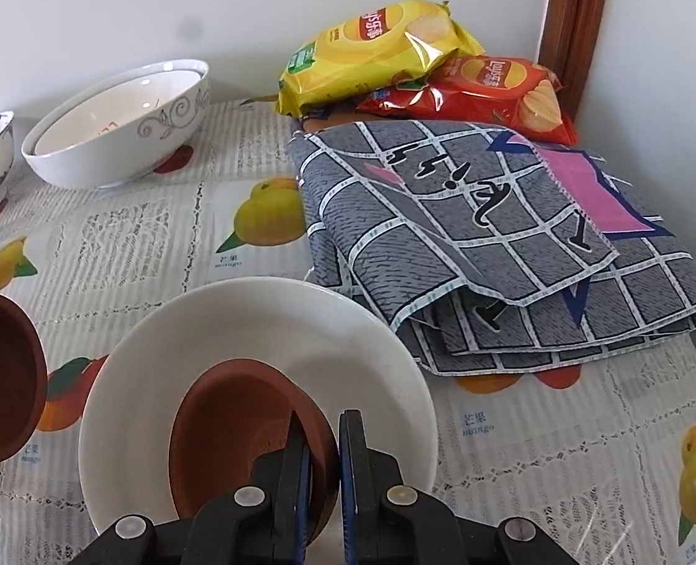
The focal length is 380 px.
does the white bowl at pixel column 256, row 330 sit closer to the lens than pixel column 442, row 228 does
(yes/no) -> yes
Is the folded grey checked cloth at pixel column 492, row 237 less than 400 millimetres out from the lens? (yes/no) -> yes
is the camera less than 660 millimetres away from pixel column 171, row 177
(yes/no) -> yes
